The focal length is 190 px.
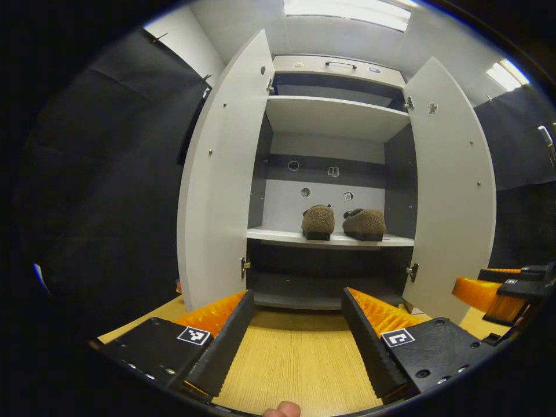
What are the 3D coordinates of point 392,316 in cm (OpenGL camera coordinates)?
(7.0, -7.9, -8.2)

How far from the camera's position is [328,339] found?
412 millimetres

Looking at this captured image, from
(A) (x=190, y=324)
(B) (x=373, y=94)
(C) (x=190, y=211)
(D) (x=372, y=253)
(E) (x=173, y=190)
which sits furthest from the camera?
(E) (x=173, y=190)

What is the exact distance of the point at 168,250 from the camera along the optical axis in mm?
844

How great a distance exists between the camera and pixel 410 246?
1.389 feet

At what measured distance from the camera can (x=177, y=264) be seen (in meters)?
0.90

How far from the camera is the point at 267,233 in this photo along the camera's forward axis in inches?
19.48

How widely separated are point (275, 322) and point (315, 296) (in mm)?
178

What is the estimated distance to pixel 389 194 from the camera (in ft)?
2.06

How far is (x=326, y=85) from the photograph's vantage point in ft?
1.74

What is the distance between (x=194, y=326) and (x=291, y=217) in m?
0.69

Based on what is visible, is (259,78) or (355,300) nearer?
(355,300)

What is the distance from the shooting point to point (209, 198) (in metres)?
0.27

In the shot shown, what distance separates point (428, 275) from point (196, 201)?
496 mm

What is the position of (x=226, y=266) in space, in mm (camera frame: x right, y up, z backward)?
(-107, -131, -350)

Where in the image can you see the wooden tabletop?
(295,359)

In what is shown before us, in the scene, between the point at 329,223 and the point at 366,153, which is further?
the point at 366,153

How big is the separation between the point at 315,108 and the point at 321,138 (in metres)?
0.23
